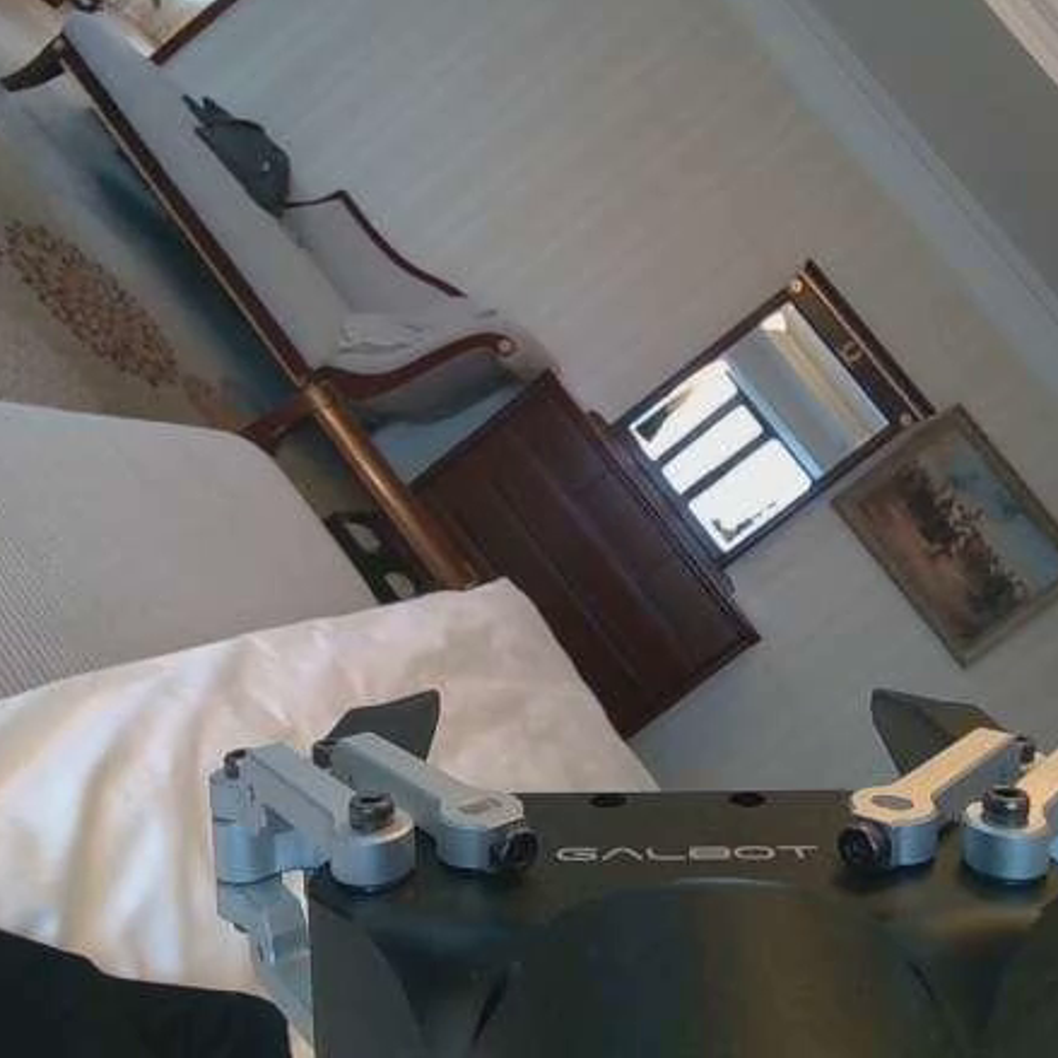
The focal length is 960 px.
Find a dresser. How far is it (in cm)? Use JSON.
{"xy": [550, 509], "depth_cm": 324.8}
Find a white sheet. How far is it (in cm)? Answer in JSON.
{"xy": [42, 810], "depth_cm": 51.7}
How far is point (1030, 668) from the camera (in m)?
3.54
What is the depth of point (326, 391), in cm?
180.0
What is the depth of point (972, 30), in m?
2.75
